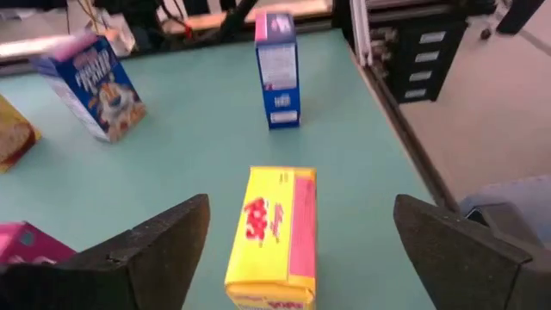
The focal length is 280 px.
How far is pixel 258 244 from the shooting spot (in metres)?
0.138

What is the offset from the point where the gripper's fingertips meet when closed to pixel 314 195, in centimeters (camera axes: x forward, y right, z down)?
(4.8, 1.1, 0.2)

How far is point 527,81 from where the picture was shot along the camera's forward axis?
5.773 ft

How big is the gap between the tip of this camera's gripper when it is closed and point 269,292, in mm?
47

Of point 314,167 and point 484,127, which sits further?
point 484,127

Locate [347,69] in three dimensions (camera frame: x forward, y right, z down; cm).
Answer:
(44.2, 11.0, -14.0)

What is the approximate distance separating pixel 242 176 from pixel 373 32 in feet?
1.284

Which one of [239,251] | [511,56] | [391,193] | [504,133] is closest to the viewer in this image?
[239,251]

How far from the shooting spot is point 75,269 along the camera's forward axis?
1.82 inches

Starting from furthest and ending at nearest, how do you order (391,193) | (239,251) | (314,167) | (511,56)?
(511,56) → (314,167) → (391,193) → (239,251)

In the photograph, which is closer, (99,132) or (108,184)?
(108,184)

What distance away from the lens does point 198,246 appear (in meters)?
0.096

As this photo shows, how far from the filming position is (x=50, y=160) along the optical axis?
0.372 metres

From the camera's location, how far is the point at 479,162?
1.395m

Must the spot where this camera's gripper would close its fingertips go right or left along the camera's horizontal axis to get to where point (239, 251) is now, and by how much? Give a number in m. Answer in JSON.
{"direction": "left", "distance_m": 0.029}

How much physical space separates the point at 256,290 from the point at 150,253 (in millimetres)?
74

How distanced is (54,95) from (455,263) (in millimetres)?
602

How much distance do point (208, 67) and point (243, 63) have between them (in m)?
0.060

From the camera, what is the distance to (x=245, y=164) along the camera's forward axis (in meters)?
0.333

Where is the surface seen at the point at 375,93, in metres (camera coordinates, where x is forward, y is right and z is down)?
(0.399, 0.140, -0.092)

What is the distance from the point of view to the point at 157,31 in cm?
50.7

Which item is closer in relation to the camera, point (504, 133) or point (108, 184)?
point (108, 184)

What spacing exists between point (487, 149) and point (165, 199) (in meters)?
1.666

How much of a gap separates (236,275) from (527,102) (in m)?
2.155

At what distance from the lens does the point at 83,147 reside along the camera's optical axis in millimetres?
382

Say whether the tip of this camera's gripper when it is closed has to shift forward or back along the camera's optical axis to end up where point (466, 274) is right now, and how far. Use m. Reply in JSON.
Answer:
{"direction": "back", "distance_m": 0.038}

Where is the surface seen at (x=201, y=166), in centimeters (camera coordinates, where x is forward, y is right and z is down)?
(33.9, -9.2, 1.1)
